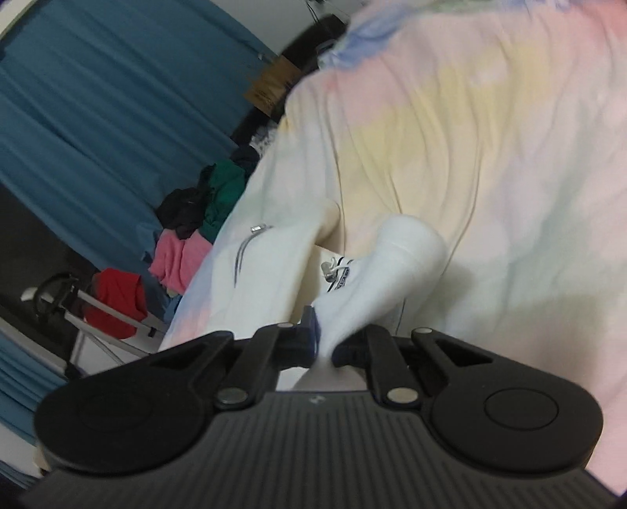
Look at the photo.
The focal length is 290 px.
> Estimate the true distance between the pastel sheet at (490, 137) and the surface at (169, 171). Answer in a sentence.
Between the pastel sheet at (490, 137) and the surface at (169, 171), the distance is 150.8 cm.
> Camera-to-pastel sheet at (490, 137) range? Answer in a sentence.
The camera's distance to the pastel sheet at (490, 137) comes out to 23.6 cm.
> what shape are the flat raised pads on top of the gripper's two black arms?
round, like discs
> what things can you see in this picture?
a black gripper holding white fabric, multicoloured bedding, a pile of clothes, a pale frame with red cloth on it, a brown box and blue curtains.
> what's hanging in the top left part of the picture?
it's a blue curtain.
> Length of the straight line joining the surface at (90, 96) and the surface at (110, 197)? Reply in plain English.
Straight-line distance, the surface at (90, 96) to the surface at (110, 197): 59.2 cm.
> Please estimate how far the surface at (213, 210) lies from the surface at (153, 140). Answer in a sentence.
A straight line from the surface at (213, 210) to the surface at (153, 140) would be 67.4 cm long.
